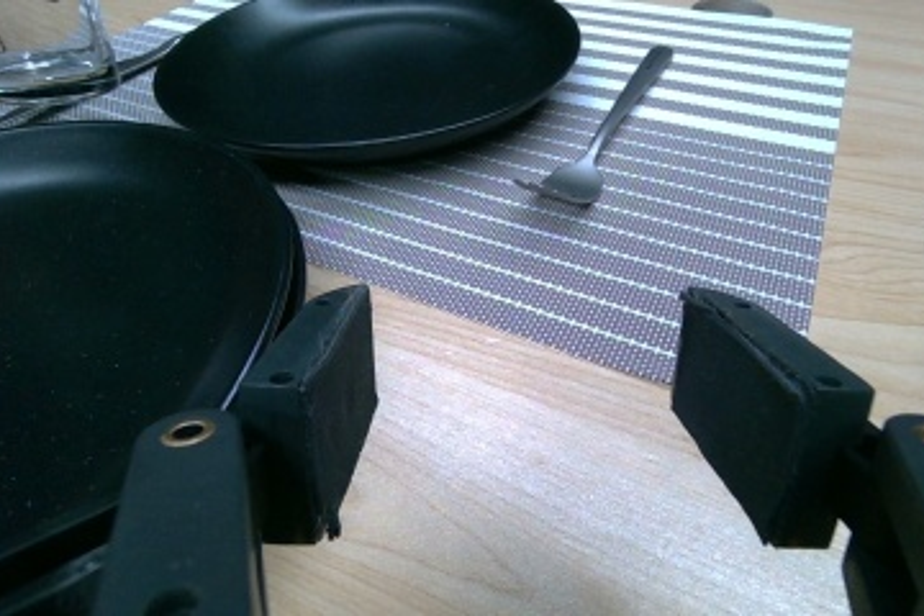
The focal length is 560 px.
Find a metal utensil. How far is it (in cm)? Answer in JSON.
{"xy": [573, 186], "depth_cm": 22.9}
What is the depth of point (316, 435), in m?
0.07
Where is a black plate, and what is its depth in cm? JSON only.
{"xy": [309, 80], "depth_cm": 29.9}
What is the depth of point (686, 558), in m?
0.13
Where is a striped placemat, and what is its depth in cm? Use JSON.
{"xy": [568, 275], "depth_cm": 19.8}
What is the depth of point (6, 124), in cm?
29.0
